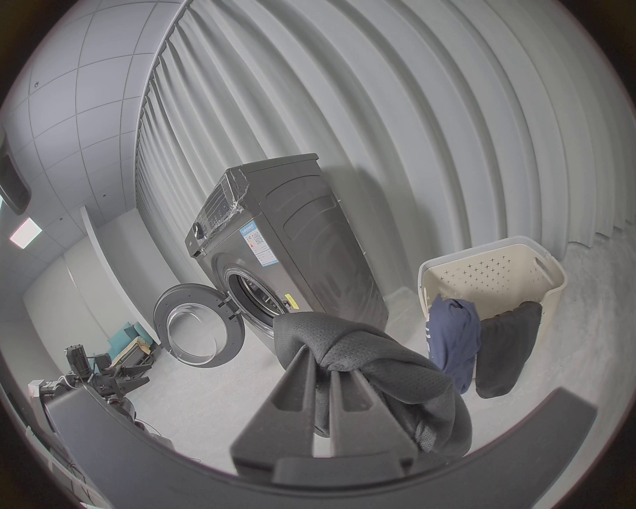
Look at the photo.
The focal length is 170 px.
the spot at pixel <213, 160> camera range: 40.3 in.
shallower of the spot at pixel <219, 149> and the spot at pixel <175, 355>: The spot at pixel <175, 355>.
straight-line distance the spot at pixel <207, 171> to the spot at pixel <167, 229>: 74.6 in.
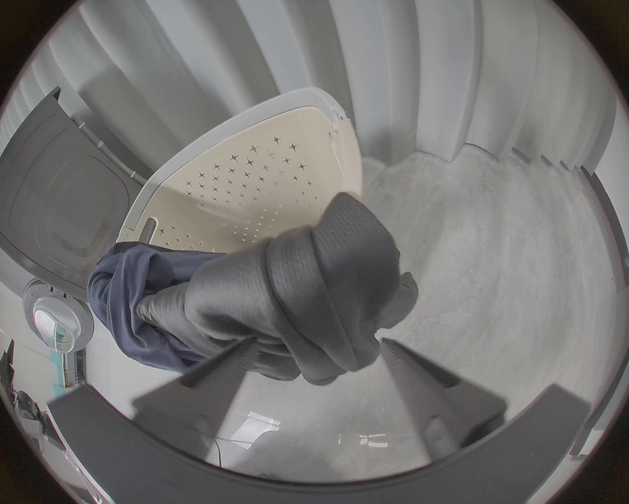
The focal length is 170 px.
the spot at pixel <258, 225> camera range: 16.9 in.
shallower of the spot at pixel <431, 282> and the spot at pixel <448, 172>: The spot at pixel <431, 282>.
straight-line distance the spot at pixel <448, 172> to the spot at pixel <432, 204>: 7.0 in.
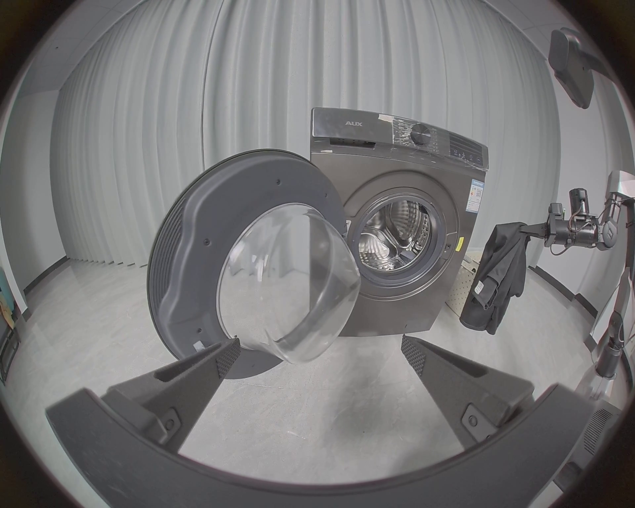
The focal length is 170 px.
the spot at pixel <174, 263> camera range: 6.5 in.
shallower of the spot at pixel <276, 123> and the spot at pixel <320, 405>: The spot at pixel <320, 405>.
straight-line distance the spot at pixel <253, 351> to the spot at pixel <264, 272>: 7.1 in.
